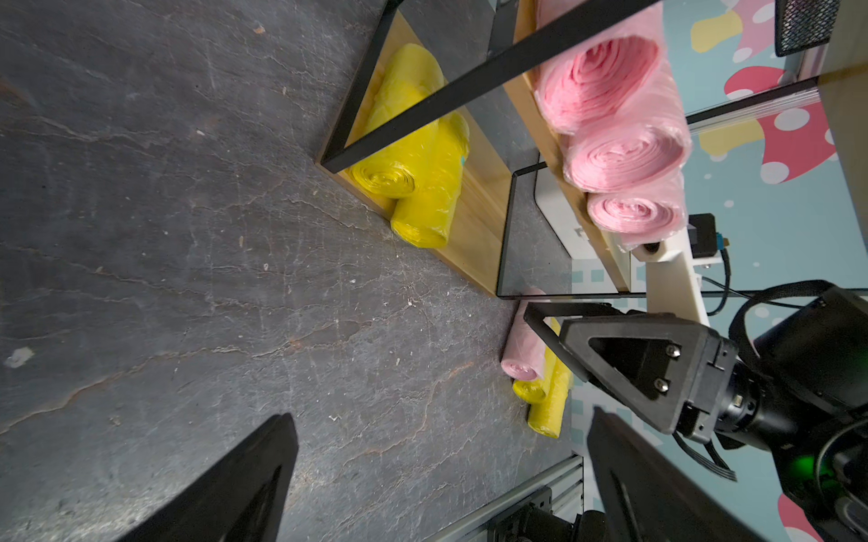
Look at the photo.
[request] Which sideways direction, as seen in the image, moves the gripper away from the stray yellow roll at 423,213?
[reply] right
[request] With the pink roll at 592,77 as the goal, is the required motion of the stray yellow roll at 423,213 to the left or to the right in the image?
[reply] right
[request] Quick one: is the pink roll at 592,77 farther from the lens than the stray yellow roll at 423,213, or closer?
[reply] closer
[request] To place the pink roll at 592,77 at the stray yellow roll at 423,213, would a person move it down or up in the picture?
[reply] down
